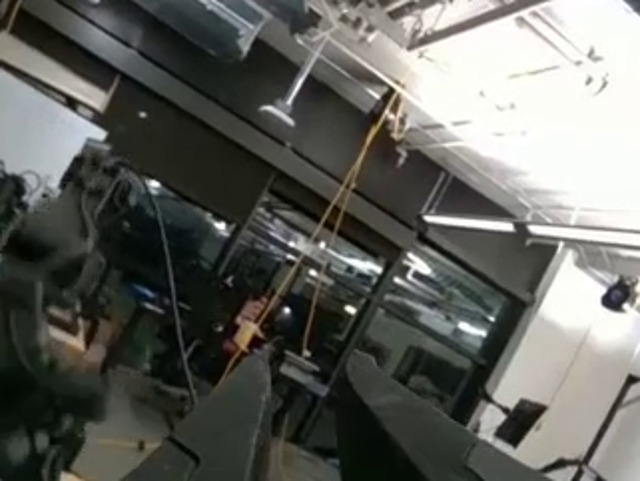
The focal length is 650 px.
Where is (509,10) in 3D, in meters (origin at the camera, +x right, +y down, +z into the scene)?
(0.952, -1.165, 3.482)

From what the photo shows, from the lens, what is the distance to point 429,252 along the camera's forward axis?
513.0cm

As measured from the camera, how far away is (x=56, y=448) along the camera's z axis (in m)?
0.533

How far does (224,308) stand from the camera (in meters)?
4.615

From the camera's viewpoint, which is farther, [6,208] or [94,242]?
[6,208]

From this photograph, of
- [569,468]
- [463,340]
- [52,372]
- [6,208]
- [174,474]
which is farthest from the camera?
[463,340]

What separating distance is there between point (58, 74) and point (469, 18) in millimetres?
2637

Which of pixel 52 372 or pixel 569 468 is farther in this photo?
pixel 569 468

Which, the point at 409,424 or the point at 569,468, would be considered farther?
the point at 569,468

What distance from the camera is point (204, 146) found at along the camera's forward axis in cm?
460.8

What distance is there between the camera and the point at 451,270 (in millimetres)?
5186

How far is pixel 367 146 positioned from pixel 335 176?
338 mm

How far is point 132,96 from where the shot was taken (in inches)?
175.16

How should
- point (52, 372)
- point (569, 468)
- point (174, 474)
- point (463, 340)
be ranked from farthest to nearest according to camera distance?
point (463, 340)
point (569, 468)
point (52, 372)
point (174, 474)

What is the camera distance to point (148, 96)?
4.486m

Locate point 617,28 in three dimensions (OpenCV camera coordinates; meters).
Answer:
(1.382, -0.987, 3.245)

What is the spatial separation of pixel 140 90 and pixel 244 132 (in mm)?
783

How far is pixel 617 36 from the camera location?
327.7 cm

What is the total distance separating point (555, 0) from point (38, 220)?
3.263 meters

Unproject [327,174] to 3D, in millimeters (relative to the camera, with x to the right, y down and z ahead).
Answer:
(43, -486, 4909)

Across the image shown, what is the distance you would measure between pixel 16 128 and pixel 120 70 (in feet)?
2.672

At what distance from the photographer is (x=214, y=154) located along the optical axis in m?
4.632

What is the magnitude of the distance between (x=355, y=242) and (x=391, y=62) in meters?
1.346
